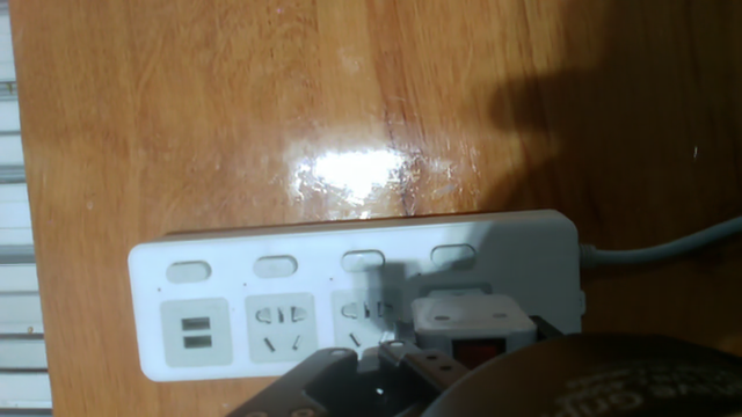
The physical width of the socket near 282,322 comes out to 3.3 cm.
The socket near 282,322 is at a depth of 25.0 cm.
